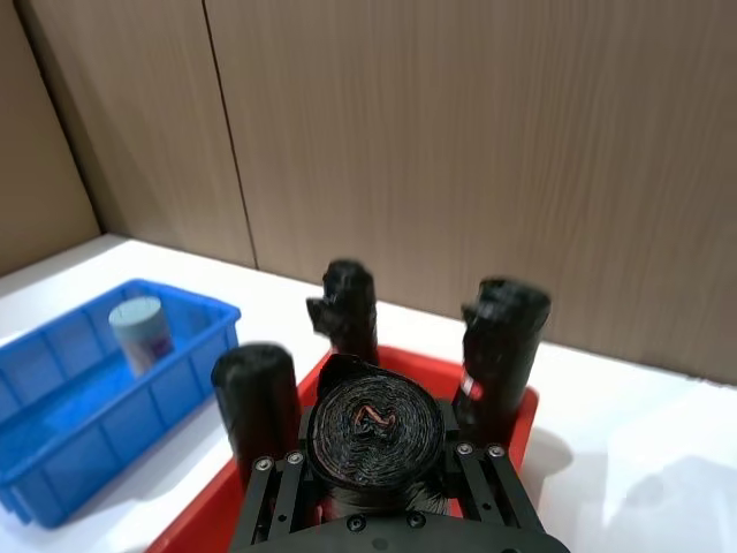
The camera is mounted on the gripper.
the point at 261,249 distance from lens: 26.9 inches
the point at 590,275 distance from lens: 18.2 inches
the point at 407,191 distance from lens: 20.5 inches
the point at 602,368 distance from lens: 18.6 inches
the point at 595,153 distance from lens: 16.2 inches
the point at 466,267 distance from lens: 20.8 inches
